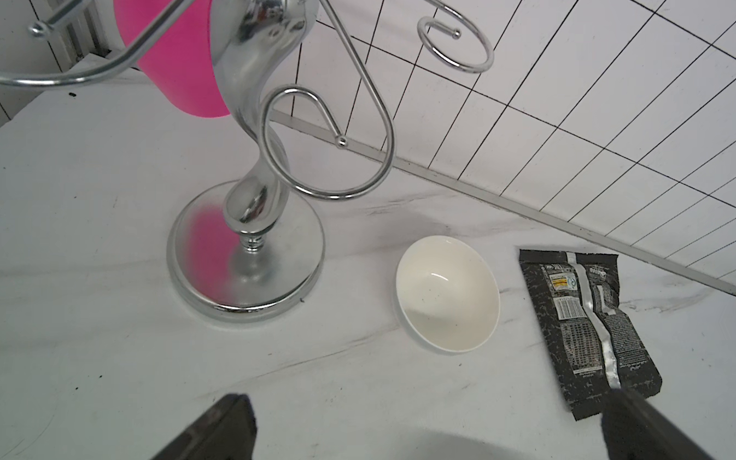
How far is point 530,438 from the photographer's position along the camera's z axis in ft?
1.309

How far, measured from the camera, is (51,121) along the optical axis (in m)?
0.433

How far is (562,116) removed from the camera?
17.61 inches

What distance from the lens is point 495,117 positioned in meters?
0.471

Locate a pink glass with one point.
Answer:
(184,65)

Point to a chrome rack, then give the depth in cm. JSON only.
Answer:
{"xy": [255, 39], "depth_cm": 19.7}

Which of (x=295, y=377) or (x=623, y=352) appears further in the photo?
(x=623, y=352)

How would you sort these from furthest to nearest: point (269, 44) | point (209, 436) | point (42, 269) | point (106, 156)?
point (106, 156)
point (42, 269)
point (269, 44)
point (209, 436)

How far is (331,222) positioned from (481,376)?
24.2 cm

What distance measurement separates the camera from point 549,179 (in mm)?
535

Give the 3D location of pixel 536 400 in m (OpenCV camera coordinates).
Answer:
(0.197, 0.184, 0.420)

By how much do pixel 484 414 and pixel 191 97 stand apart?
0.394 m

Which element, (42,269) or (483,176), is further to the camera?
(483,176)

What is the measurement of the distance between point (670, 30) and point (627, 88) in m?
0.071

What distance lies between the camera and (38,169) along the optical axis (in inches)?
15.99

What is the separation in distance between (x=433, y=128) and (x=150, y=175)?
347mm

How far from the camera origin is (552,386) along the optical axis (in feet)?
1.420

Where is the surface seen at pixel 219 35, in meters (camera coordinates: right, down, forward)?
(-0.076, -0.096, 0.198)

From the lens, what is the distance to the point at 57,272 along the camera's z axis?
370 millimetres
